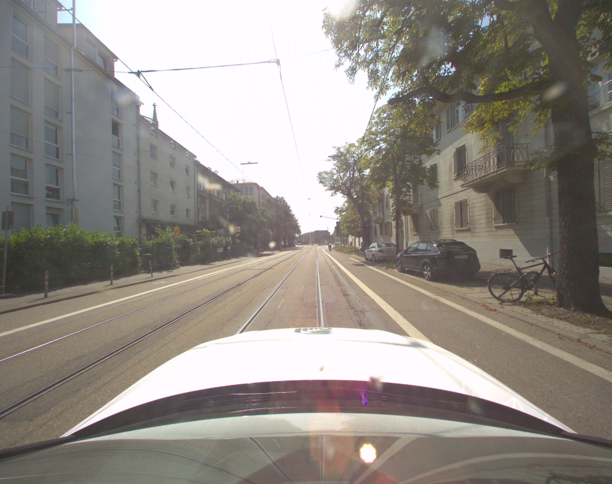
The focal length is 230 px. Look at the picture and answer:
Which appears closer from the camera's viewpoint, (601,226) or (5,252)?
(601,226)

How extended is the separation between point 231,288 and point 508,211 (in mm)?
12983

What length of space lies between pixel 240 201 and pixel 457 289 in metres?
37.3

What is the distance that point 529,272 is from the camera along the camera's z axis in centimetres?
531

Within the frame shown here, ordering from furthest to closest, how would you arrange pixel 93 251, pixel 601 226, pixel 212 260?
pixel 212 260 > pixel 93 251 > pixel 601 226

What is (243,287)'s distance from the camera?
816 cm

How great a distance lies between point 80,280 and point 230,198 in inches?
1175

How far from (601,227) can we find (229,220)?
133 ft

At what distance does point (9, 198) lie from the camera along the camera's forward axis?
12552 mm

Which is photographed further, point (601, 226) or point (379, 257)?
point (379, 257)

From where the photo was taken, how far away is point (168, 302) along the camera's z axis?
6.26 m

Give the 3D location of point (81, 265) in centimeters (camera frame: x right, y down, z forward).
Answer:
(-1055, 112, 1054)

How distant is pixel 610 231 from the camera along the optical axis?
7.22m

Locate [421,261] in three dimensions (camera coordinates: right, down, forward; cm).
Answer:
(434, 82, 895)

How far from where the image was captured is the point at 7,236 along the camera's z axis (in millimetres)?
8363

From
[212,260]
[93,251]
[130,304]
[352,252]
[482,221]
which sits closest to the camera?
[130,304]

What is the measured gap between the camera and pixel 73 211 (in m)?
15.5

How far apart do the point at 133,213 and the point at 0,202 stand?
29.3ft

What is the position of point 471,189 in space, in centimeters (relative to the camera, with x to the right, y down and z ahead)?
(955, -296, 1357)

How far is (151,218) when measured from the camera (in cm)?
2345

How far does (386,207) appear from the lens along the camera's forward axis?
2898 cm

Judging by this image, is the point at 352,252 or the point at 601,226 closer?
the point at 601,226

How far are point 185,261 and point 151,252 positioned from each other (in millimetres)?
5202
